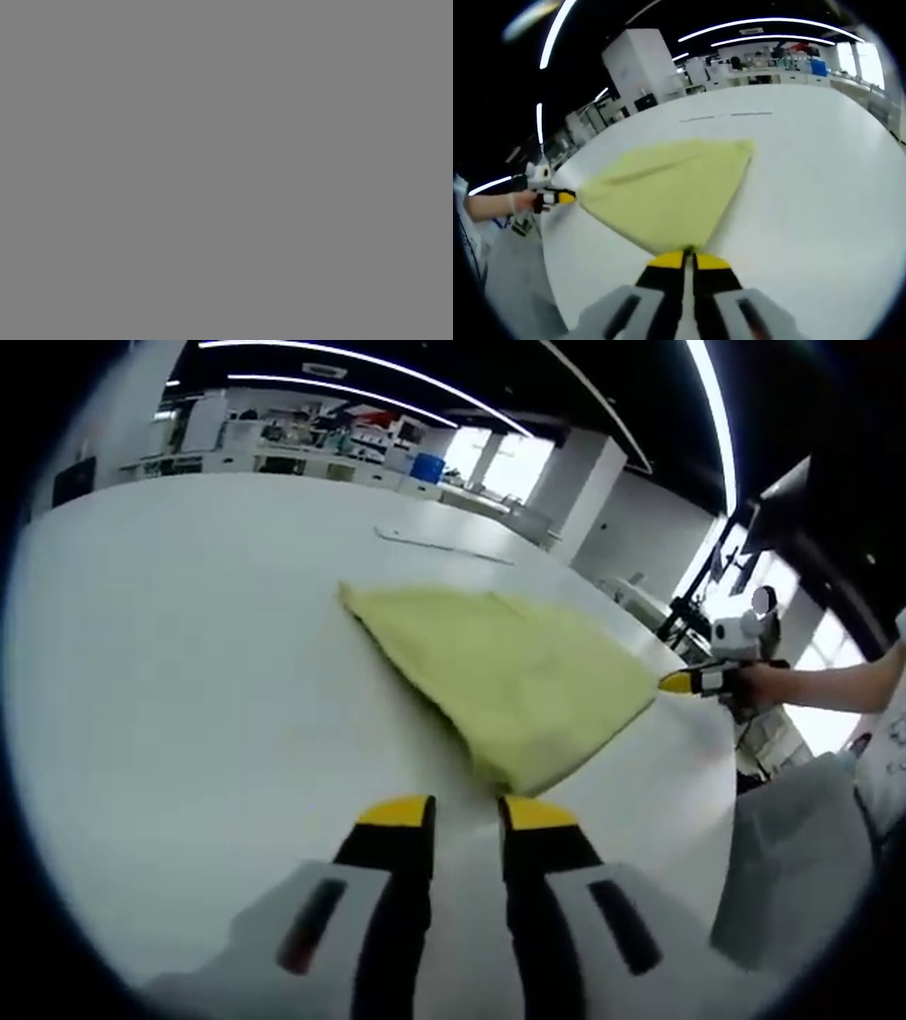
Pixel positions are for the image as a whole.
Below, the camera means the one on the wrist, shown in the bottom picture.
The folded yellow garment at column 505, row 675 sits 229mm from the camera.
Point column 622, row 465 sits 3369mm from the camera.
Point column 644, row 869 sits 133mm from the camera.
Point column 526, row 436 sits 4522mm from the camera.
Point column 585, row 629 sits 412mm from the camera.
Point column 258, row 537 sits 267mm from the camera.
